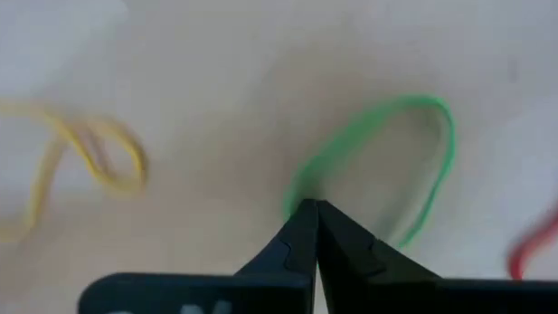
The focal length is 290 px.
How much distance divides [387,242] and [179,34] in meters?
0.105

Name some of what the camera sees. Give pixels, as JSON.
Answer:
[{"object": "green rubber band", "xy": [383, 159]}]

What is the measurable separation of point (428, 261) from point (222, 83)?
101mm

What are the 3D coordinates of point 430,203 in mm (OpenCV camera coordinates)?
(55, 17, 105)

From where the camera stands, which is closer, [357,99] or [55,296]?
[357,99]

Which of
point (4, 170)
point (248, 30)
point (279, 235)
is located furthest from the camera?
point (4, 170)

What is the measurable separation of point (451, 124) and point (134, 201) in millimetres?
120

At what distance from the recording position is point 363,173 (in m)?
0.105

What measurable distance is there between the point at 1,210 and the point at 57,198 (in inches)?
1.07

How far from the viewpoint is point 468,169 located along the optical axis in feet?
0.331

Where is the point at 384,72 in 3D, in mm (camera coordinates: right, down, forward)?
(35, -27, 96)

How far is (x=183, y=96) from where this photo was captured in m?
0.104

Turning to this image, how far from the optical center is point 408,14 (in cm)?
9.1

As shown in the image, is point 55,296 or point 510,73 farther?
point 55,296

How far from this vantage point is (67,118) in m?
0.109

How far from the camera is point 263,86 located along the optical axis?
100 mm

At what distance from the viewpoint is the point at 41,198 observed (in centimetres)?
11.9

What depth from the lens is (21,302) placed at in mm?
133
